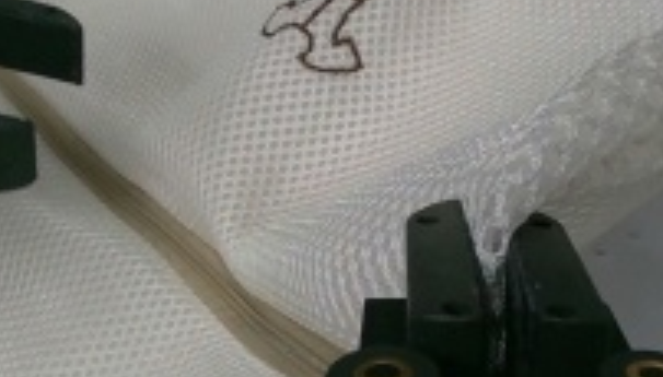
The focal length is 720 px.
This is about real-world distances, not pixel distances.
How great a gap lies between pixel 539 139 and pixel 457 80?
0.120 meters

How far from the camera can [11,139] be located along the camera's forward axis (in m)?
0.205

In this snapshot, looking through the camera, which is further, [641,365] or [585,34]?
[585,34]

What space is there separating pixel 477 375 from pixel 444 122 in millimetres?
153

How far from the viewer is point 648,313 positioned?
170mm

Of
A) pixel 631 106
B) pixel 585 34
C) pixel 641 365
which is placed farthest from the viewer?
pixel 585 34

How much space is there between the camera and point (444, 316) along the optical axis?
3.04 inches

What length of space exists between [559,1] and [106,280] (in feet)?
0.551

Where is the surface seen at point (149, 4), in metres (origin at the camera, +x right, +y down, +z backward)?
(-0.075, -0.077, -0.318)

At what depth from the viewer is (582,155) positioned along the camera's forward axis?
0.118 metres

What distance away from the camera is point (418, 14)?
250 mm

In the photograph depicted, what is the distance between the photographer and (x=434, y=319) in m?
0.077

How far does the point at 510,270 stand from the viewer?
0.092 metres

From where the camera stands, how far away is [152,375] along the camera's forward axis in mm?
205

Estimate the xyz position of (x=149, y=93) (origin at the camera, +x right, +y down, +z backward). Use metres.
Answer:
(-0.068, -0.036, -0.287)

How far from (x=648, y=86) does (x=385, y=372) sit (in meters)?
0.075

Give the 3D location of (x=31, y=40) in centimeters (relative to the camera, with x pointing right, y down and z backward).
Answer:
(-9.3, -4.6, -23.8)

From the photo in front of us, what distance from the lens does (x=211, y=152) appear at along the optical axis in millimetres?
248

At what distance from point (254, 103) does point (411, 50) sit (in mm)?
57

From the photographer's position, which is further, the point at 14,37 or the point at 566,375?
the point at 14,37

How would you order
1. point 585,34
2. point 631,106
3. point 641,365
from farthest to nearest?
point 585,34
point 631,106
point 641,365

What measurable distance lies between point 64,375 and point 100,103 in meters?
0.121

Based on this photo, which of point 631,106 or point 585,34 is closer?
point 631,106
